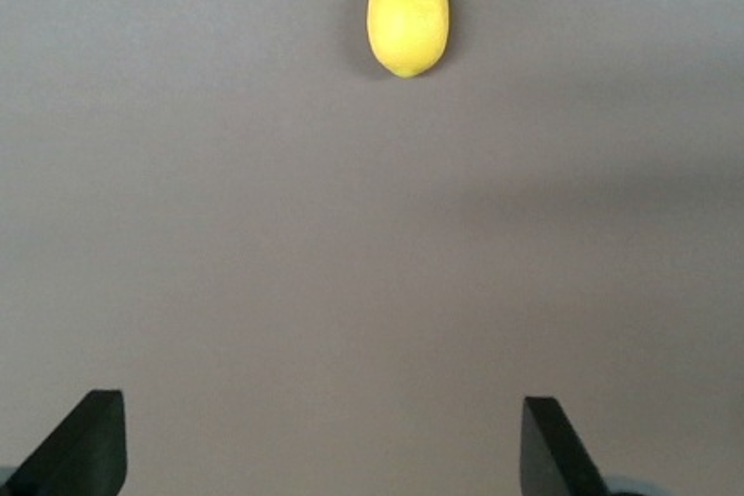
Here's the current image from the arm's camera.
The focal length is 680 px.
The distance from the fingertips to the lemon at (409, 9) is thirty-eight centimetres.
